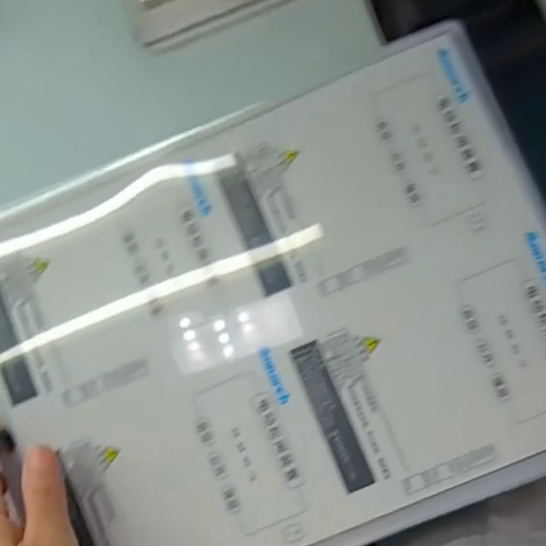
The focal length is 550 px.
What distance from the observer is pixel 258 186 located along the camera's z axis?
0.386 meters

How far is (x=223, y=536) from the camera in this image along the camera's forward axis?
324 mm

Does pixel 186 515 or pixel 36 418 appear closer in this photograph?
pixel 186 515

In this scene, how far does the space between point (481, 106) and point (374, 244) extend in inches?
4.46

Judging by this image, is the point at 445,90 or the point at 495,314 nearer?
the point at 495,314

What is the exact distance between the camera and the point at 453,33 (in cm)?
39.7

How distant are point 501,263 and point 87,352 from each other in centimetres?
26.9

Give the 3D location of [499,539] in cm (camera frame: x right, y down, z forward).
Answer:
(15.1, 17.7, 33.1)

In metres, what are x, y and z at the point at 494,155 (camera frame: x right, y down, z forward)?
(0.141, -0.071, 0.366)

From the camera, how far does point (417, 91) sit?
0.388 m

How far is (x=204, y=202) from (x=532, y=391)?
241 mm

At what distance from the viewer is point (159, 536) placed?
1.080 feet

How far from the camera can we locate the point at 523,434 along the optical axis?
0.309 m

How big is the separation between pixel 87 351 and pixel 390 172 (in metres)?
0.227

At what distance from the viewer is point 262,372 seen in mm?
347

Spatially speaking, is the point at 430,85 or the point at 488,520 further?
the point at 430,85

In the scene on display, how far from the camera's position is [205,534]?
1.067 feet

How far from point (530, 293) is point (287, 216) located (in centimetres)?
16.1

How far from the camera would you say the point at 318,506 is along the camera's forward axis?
31.8 cm

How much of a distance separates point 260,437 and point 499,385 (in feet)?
0.495

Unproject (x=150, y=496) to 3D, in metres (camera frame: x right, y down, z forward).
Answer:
(-0.078, 0.143, 0.338)
